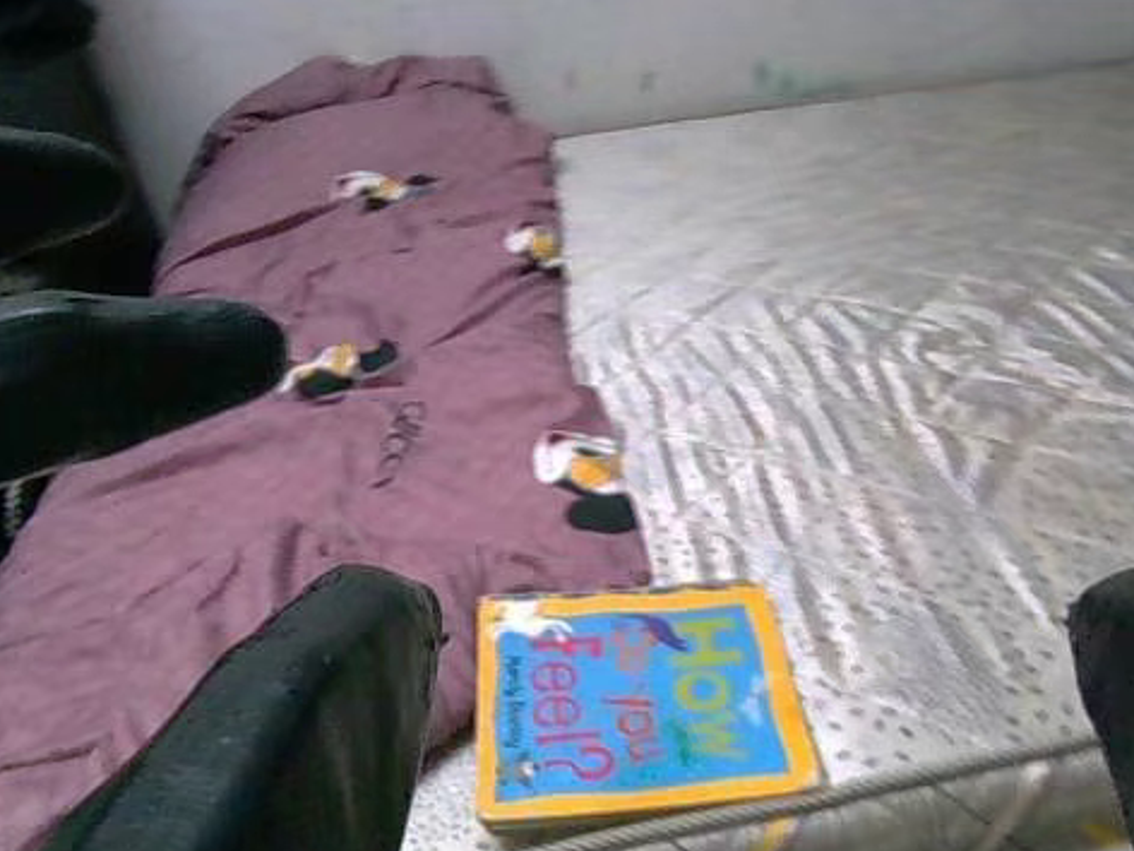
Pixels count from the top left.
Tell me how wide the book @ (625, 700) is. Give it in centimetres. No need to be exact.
Maybe 18 centimetres.
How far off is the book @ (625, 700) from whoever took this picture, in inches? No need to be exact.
Somewhere near 22 inches.
